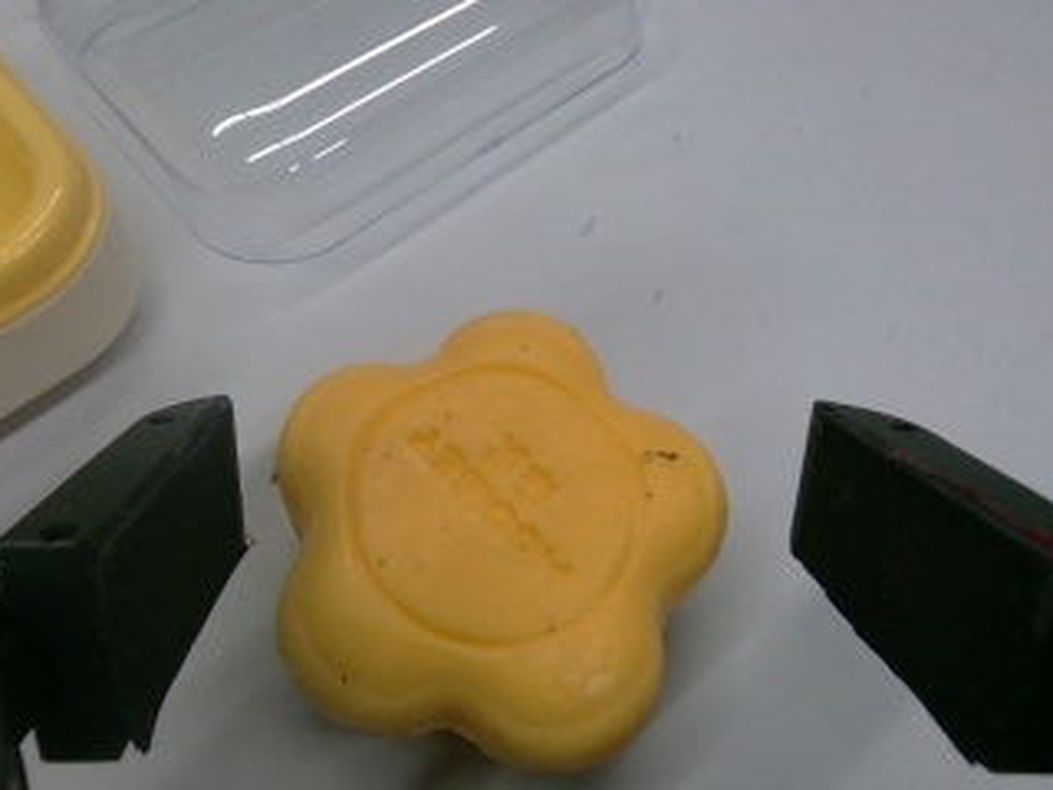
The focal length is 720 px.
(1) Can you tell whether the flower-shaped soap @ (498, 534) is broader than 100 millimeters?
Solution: no
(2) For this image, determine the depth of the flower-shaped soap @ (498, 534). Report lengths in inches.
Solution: 3.5 inches
